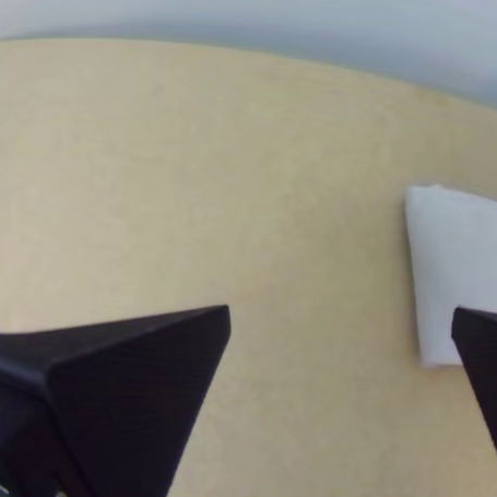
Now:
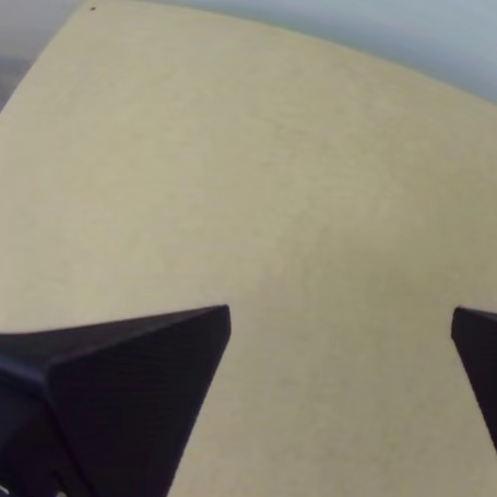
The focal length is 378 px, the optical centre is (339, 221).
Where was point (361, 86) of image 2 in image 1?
[231, 90]
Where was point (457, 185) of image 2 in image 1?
[352, 189]
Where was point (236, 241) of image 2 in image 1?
[97, 300]
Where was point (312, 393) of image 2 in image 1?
[197, 454]
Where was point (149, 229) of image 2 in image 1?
[19, 297]
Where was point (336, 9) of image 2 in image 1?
[200, 5]
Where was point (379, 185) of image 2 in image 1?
[250, 207]
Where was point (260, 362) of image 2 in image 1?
hidden
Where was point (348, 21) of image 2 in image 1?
[216, 15]
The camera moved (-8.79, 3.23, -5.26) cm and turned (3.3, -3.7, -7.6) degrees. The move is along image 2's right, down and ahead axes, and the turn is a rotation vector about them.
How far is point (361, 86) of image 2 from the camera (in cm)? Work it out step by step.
Match in image 1: (231, 90)
Lens distortion: too large to triangulate
Depth ≈ 39.5 cm
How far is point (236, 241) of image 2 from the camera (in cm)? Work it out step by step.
Match in image 1: (97, 300)
Lens distortion: too large to triangulate
Depth ≈ 29.4 cm
